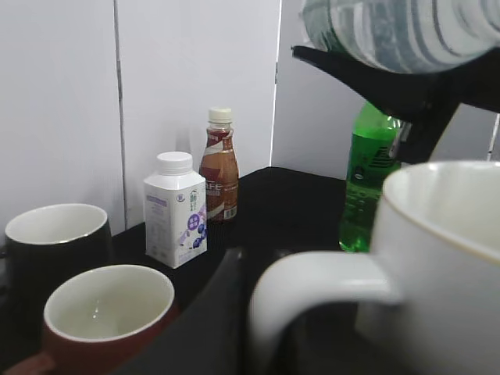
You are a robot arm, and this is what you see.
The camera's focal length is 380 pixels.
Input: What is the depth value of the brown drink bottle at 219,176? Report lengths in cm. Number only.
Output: 56.7
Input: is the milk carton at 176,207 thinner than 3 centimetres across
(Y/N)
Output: N
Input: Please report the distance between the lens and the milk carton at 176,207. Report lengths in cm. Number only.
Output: 44.3
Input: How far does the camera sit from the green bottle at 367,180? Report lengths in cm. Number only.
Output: 44.6
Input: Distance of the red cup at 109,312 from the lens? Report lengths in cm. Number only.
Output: 29.3
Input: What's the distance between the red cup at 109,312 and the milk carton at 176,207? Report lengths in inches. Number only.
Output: 6.5
